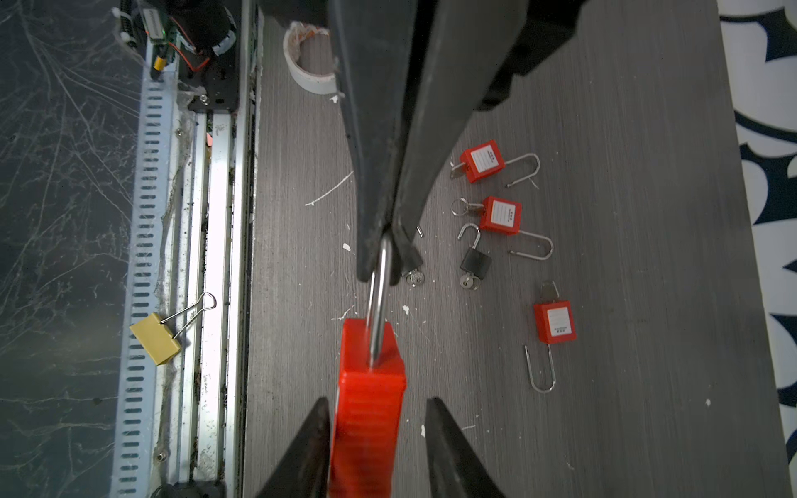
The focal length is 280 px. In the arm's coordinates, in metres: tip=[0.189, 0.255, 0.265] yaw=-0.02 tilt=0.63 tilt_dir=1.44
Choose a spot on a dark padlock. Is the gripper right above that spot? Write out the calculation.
Dark padlock: pixel (477, 262)
Going straight down, the gripper lands at: (377, 410)
Error right in the picture ≈ 0.147 m
Error up in the picture ≈ 0.078 m
Picture right, in the arm's axes = (cos(yaw), sin(yaw)) = (cos(-0.02), sin(-0.02)) = (1.000, -0.020)
Picture up, in the arm's axes = (-sin(yaw), cos(yaw)) = (0.020, 1.000)
Move = error right × picture right + error up × picture up = 0.147 × (1.000, -0.020) + 0.078 × (0.020, 1.000) = (0.149, 0.075) m
Target = tip + move = (0.189, 0.255) + (0.149, 0.075) = (0.338, 0.330) m
Length of the move = √(0.149² + 0.075²) = 0.167 m
Lined up (within 0.02 m)? 0.167 ≥ 0.02, so no
